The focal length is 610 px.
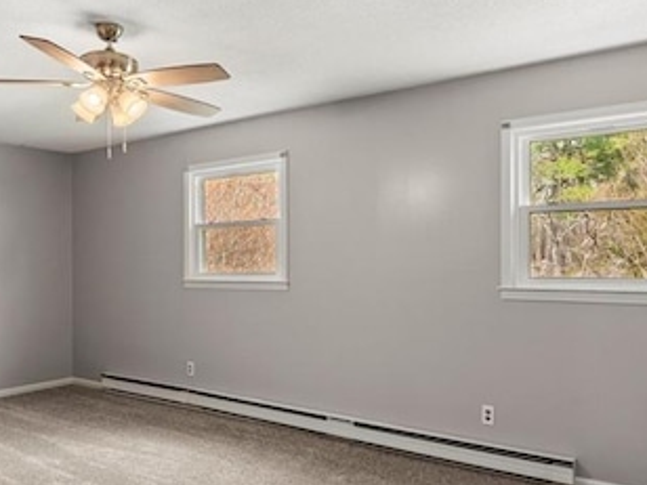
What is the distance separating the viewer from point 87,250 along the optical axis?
6.29m

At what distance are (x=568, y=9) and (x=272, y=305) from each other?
2.97 metres

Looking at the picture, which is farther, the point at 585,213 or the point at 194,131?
the point at 194,131

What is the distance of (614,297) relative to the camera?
137 inches

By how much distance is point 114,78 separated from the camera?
117 inches

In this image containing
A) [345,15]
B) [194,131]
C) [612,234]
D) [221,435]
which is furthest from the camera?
[194,131]

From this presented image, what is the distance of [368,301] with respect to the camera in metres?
4.41

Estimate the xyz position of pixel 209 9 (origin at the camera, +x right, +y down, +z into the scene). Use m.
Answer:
(-0.54, -1.08, 2.89)

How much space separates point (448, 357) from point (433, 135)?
147cm

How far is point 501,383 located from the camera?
12.6 feet

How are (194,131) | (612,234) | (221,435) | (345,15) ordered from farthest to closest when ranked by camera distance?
1. (194,131)
2. (221,435)
3. (612,234)
4. (345,15)

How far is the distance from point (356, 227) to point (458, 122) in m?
1.02

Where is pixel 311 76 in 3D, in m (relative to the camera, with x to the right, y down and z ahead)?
(-0.08, -1.06, 3.99)

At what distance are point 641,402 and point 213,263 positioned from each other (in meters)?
3.47

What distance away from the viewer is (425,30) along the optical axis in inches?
127

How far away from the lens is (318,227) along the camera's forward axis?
15.4 feet

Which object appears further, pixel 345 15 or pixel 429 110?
pixel 429 110

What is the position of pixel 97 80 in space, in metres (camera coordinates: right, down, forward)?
(-1.11, -0.79, 2.98)

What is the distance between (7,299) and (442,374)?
428 cm

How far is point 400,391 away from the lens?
13.9 feet

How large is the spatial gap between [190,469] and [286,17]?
2.67m

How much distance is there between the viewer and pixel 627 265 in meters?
3.55

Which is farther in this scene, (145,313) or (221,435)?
(145,313)
